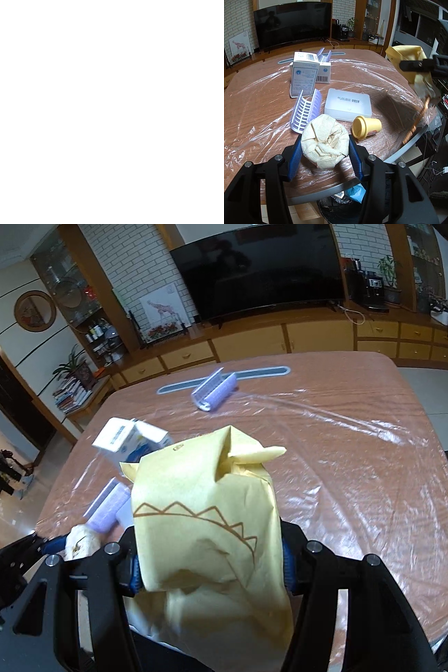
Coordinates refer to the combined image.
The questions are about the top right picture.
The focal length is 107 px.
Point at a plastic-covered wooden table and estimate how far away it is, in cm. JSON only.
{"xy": [256, 110], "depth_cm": 18.7}
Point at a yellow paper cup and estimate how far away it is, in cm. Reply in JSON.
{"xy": [366, 126], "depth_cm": 13.5}
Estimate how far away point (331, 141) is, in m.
0.103
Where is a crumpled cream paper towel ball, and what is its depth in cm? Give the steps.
Location: (324, 140)
Edge pixels: (306, 125), (343, 158)
Size in pixels = √((343 − 306)² + (158 − 125)²) = 50 px
Actual size ≈ 5.0 cm
Distance from the camera = focal length × actual size / size in pixels = 107 × 5.0 / 50 = 10.7 cm
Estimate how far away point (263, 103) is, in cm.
19.8
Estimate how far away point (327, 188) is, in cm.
11.1
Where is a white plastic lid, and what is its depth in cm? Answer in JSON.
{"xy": [347, 104], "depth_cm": 16.9}
